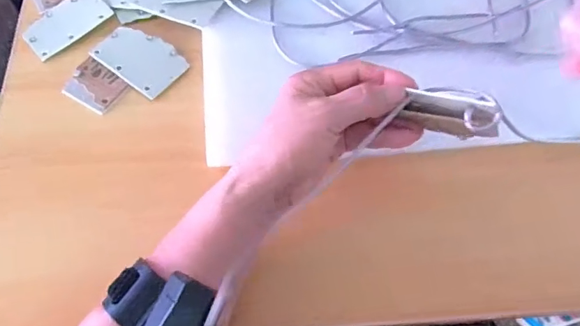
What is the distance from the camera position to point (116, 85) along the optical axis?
410mm

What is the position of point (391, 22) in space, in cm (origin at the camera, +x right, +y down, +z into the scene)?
(9.1, -13.0, 43.7)

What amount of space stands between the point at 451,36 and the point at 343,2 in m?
0.105

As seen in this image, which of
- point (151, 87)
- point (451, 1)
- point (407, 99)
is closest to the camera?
point (407, 99)

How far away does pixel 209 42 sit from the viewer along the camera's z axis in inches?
16.56

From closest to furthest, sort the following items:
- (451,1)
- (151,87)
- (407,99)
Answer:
(407,99)
(151,87)
(451,1)

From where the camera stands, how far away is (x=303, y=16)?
443 millimetres

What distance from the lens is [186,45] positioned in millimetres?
426

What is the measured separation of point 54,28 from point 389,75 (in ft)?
1.101

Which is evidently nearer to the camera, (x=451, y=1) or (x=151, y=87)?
(x=151, y=87)

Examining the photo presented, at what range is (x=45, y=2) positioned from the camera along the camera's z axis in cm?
45.6

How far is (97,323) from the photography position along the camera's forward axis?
27.8 centimetres

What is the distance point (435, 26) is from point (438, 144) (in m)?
0.147

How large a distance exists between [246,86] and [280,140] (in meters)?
0.122

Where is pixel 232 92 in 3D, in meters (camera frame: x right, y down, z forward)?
(-0.051, -0.061, 0.391)

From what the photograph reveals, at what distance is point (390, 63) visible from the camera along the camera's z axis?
407mm

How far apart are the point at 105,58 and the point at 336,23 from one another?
8.68 inches

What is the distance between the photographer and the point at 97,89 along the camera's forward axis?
0.407 meters

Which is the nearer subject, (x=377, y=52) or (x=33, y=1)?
(x=377, y=52)

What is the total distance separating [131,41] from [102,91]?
5.8cm

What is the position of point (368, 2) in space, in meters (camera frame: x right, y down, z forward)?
(0.072, -0.155, 0.451)

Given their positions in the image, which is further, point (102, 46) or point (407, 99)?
point (102, 46)

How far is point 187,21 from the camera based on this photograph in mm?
432
